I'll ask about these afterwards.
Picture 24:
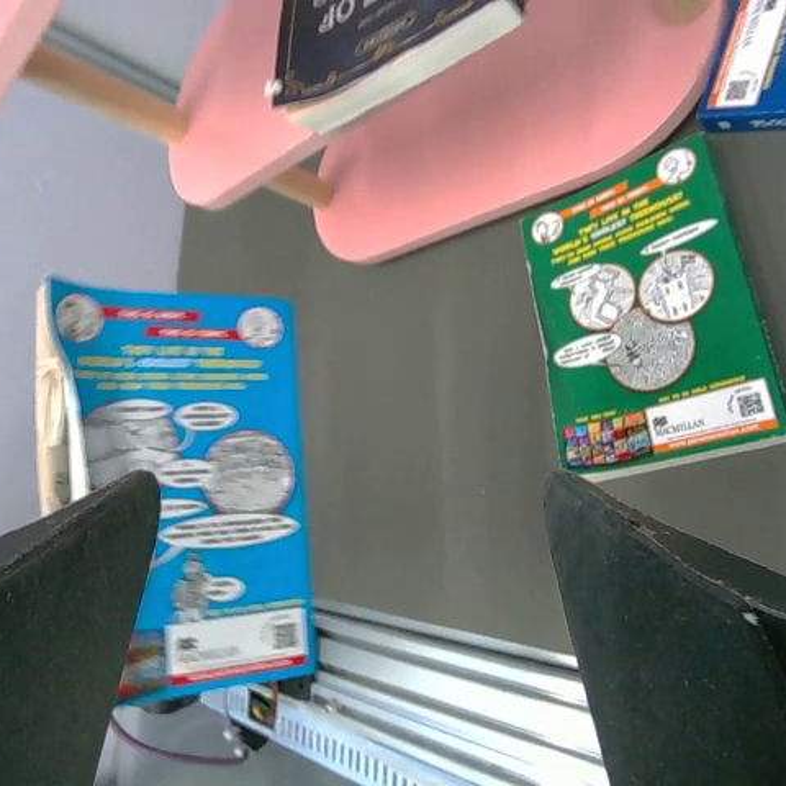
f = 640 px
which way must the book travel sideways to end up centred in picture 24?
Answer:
Left.
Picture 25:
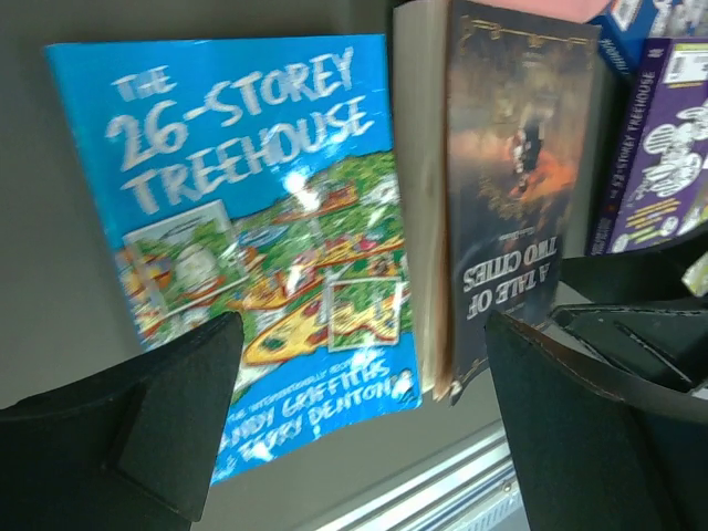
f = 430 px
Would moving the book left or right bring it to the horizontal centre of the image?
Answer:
Right.
